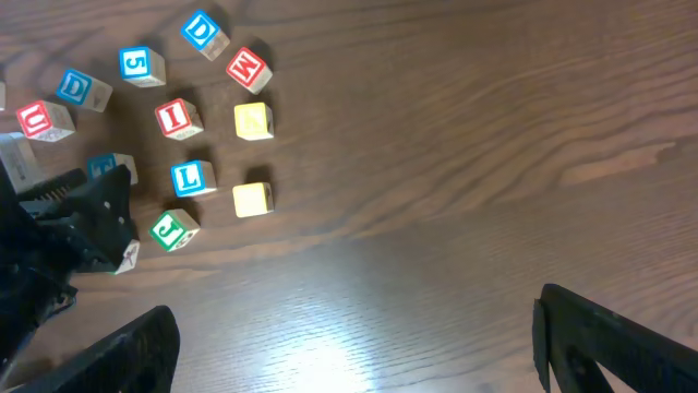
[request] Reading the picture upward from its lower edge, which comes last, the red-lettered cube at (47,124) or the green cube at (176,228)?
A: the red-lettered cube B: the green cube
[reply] A: the red-lettered cube
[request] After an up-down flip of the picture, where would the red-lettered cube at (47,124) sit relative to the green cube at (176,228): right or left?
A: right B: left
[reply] B: left
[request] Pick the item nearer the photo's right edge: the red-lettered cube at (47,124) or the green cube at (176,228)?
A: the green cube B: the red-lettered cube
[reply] A: the green cube
